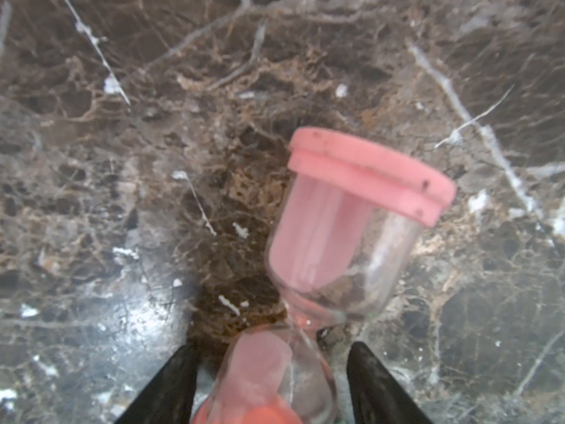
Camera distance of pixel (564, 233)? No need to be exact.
11 cm.
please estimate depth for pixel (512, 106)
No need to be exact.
10 cm.
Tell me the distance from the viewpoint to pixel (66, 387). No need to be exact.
9 cm.
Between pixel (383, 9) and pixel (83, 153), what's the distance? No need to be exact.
11 cm.
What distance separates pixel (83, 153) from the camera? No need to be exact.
8 cm.
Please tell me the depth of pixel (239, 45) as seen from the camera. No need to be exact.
8 cm.
